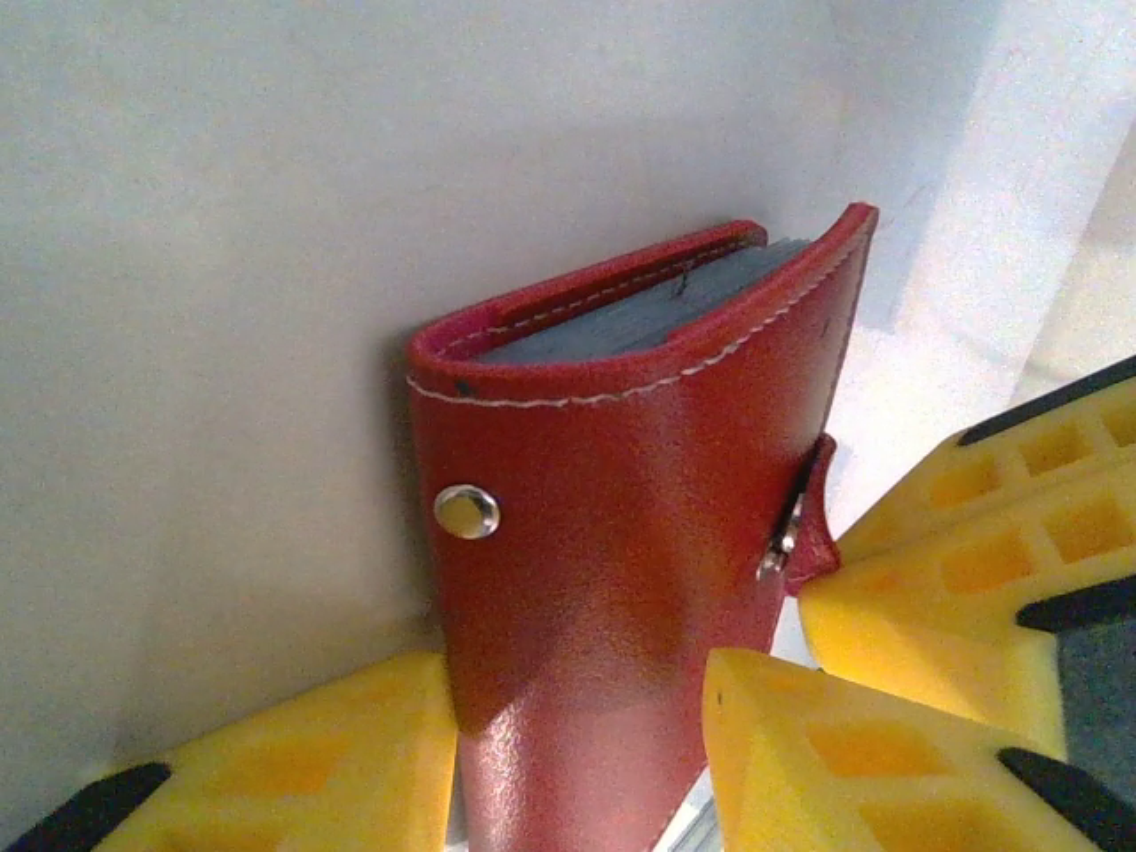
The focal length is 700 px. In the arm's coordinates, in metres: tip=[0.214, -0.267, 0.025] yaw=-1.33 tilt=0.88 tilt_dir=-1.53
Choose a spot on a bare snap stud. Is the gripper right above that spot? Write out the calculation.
Bare snap stud: at (465, 512)
Where the gripper would land: (580, 684)
Offset right in the picture ~ -0.012 m
Offset up in the picture ~ 0.036 m
Picture right, in the arm's axes = (cos(yaw), sin(yaw)) = (cos(-1.33), sin(-1.33)) = (0.238, -0.971)
Picture up, in the arm's axes = (-sin(yaw), cos(yaw)) = (0.971, 0.238)
Move = offset right * picture right + offset up * picture up = -0.012 * (0.238, -0.971) + 0.036 * (0.971, 0.238) = (0.032, 0.020) m
New position = tip + move = (0.214, -0.267) + (0.032, 0.020) = (0.246, -0.247) m
Length of the move = sqrt(0.032**2 + 0.020**2) = 0.038 m
Lined up (within 0.02 m)? 0.038 >= 0.02, so no
